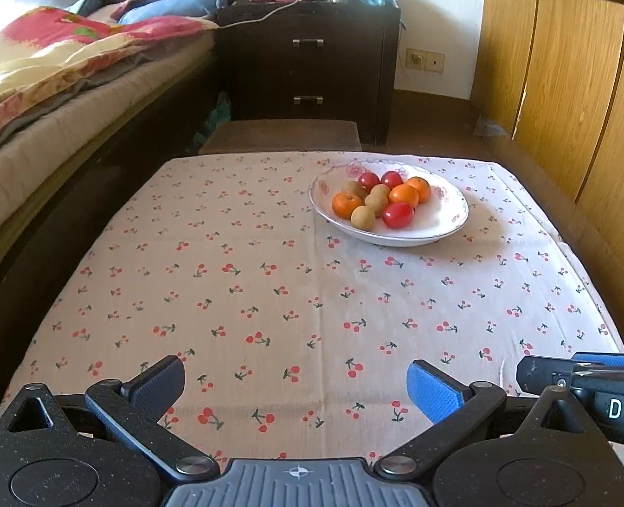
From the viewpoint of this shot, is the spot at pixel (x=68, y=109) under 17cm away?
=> no
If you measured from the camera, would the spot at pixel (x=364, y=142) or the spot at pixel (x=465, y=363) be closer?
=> Looks like the spot at pixel (x=465, y=363).
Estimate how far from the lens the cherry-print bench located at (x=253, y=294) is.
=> Estimated at 30.7cm.
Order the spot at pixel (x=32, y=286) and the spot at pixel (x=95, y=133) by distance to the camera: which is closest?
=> The spot at pixel (x=32, y=286) is closest.
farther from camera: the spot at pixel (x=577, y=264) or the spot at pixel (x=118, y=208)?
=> Looks like the spot at pixel (x=118, y=208).
